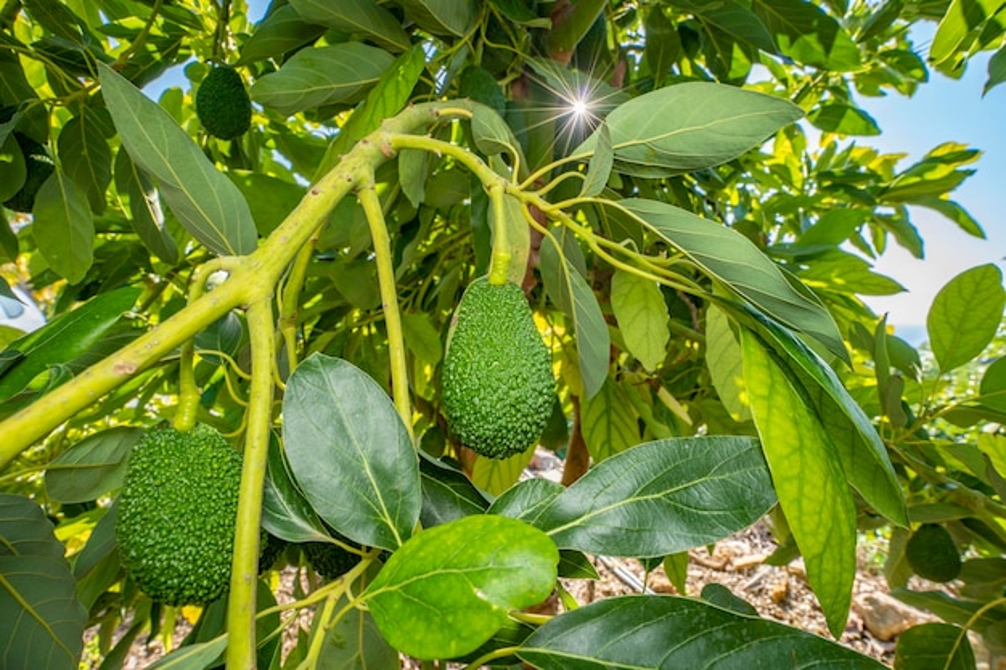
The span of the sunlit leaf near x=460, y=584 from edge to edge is 51 mm.
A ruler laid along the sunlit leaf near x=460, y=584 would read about 80 mm.
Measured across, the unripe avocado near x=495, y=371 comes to 67 mm.
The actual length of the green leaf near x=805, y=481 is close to 158 mm.
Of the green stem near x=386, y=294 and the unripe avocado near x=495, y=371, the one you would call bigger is the green stem.
